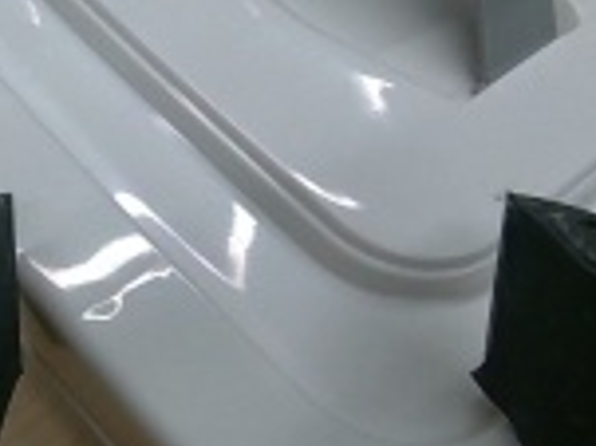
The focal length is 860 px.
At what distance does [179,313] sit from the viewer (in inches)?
3.91

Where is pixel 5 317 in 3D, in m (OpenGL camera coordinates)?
(-0.032, -0.010, -0.090)

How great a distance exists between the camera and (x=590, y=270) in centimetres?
8.6

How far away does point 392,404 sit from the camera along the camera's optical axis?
103 mm

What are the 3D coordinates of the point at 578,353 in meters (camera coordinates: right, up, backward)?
(0.027, -0.013, -0.087)

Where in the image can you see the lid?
(278, 140)

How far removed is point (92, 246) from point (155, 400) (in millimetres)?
22

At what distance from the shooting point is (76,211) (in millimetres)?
107

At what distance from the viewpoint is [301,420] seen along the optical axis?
96mm

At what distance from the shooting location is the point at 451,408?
0.104 m

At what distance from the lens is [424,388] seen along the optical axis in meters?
0.107

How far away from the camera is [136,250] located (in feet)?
0.344
